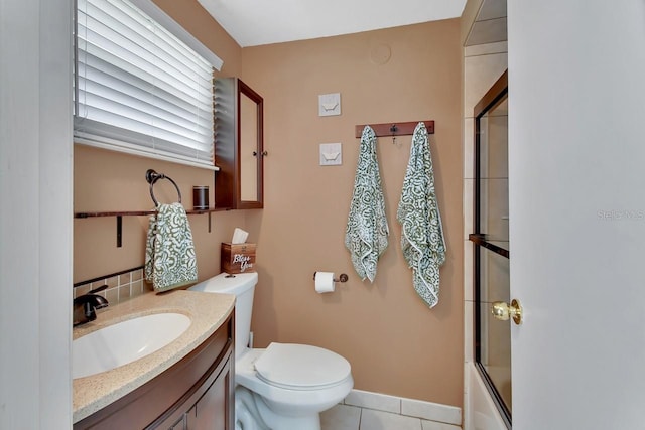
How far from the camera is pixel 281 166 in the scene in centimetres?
195

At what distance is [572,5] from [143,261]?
5.07 ft

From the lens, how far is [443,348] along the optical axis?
1.71 metres

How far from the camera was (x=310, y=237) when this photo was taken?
1.91 m

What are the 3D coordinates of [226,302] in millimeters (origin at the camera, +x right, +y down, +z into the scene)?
(-364, 332, 1085)

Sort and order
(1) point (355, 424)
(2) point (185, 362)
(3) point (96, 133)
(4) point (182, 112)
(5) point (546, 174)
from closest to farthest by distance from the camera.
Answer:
(5) point (546, 174) → (2) point (185, 362) → (3) point (96, 133) → (4) point (182, 112) → (1) point (355, 424)

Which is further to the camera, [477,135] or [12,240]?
[477,135]

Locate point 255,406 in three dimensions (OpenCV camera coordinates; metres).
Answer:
(-0.33, 0.95, 1.43)

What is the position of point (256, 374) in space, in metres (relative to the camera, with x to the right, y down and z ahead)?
(-0.32, 0.77, 1.38)

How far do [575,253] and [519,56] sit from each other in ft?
1.78

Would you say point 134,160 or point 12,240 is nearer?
point 12,240

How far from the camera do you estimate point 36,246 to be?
36 cm

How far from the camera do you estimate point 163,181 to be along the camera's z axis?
4.38 feet

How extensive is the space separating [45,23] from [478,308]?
1.89 m

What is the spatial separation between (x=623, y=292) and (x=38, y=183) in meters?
0.82

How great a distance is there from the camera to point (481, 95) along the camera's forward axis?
5.19 feet

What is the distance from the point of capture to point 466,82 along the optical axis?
1.60 meters

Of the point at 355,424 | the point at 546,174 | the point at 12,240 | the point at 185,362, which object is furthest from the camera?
the point at 355,424

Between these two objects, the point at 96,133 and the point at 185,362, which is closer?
the point at 185,362

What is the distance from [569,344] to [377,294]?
1.29 meters

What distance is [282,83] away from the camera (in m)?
1.94

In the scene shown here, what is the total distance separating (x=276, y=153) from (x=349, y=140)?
19.8 inches

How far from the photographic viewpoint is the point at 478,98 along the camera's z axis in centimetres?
158
